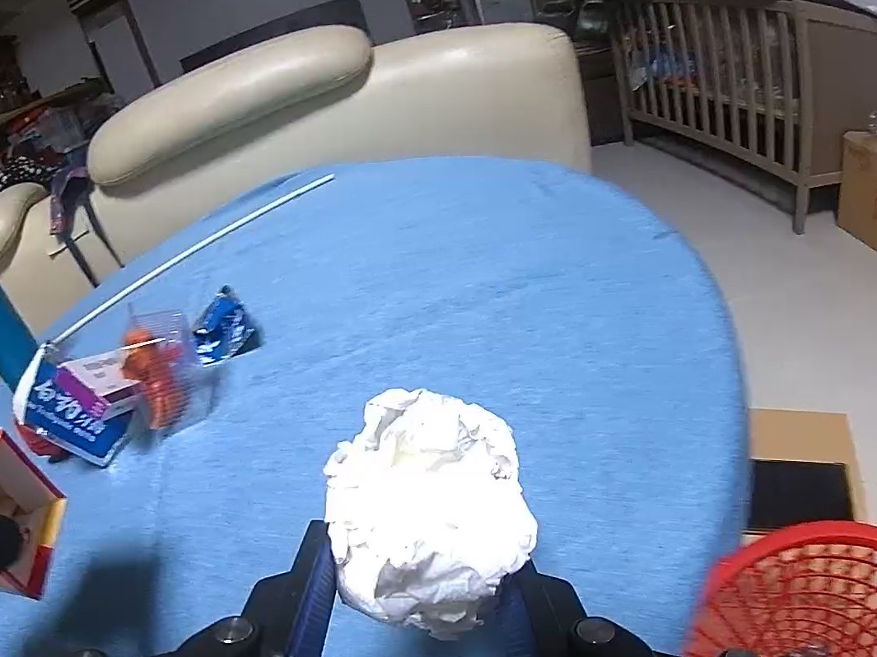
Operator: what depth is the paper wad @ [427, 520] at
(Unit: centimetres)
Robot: Approx. 10.2 centimetres
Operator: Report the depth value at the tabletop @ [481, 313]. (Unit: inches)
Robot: Approx. 13.7 inches
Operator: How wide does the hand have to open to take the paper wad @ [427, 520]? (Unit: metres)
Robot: Approx. 0.046 metres
